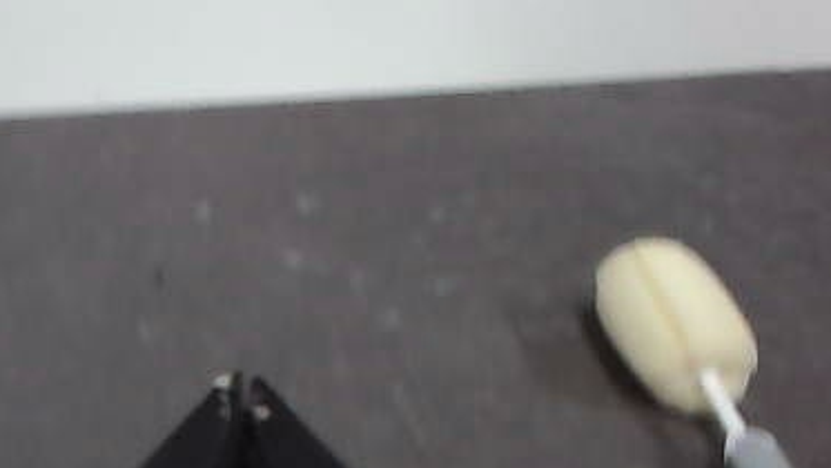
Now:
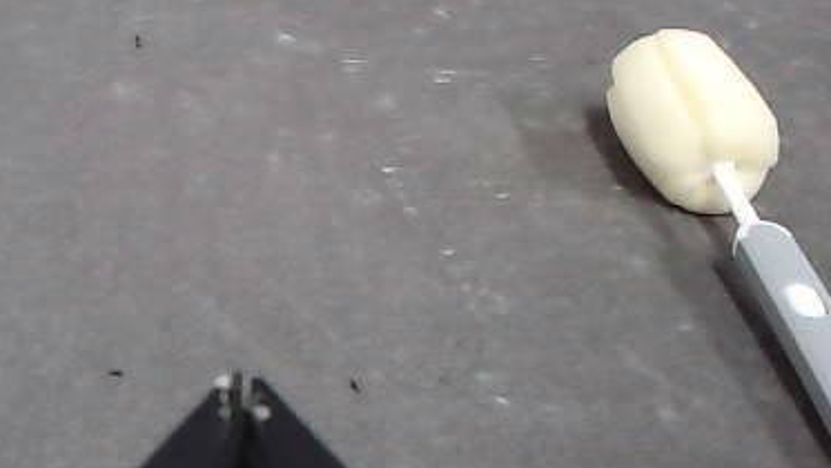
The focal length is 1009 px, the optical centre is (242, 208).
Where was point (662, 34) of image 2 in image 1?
[639, 244]
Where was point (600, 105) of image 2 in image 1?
[592, 310]
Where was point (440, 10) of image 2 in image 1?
[437, 214]
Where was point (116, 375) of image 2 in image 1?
out of view
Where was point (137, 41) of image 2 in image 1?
[157, 276]
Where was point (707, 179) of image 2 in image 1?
[694, 387]
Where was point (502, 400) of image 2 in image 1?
out of view
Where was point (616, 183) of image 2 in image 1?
[613, 390]
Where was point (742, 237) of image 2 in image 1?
[731, 449]
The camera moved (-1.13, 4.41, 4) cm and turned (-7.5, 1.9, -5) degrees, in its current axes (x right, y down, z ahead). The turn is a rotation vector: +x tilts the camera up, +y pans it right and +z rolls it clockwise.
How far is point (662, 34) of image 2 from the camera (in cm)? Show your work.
Match in image 1: (639, 244)
Lens distortion: small
Corrected for the turn = (639, 244) rotated by (7.5, -1.9, 5) degrees = (603, 145)
Shift in y = 145 − 34 = 111 px
Pixels from centre = 145 − 208 = -63 px
Depth = (focal length × move down − pixels from centre × move ahead) / shift = (1009 × 4.41 − (-63) × 4) / 111 = (4449.69 − (-252)) / 111 = 4701.69 / 111 = 42.4 cm
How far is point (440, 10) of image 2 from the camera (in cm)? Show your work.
Match in image 1: (437, 214)
Lens distortion: small
Corrected for the turn = (437, 214) rotated by (7.5, -1.9, 5) degrees = (408, 97)
Shift in y = 97 − 10 = 87 px
Pixels from centre = 97 − 208 = -111 px
Depth = (focal length × move down − pixels from centre × move ahead) / shift = (1009 × 4.41 − (-111) × 4) / 87 = (4449.69 − (-444)) / 87 = 4893.69 / 87 = 56.2 cm
